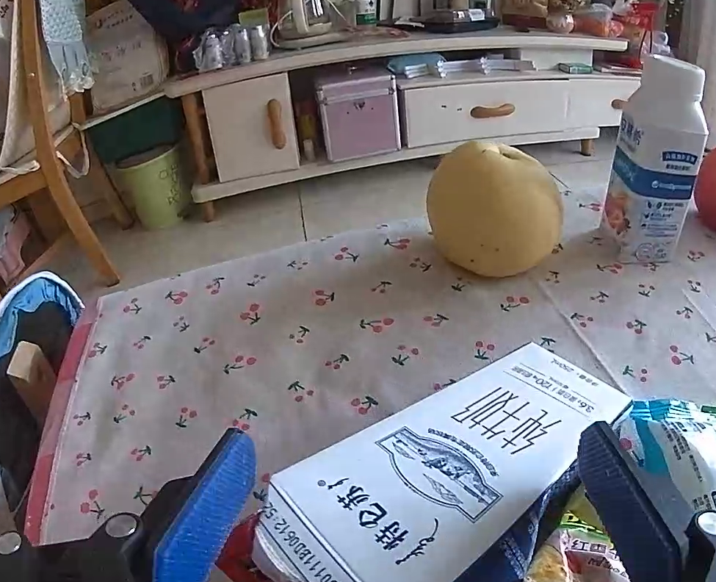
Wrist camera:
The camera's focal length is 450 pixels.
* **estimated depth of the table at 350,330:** 9.8in
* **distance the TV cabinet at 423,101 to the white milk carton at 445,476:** 49.5in
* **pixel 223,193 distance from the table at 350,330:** 45.5in
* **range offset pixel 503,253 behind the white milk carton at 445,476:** 5.0in
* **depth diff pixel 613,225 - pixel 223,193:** -40.2in
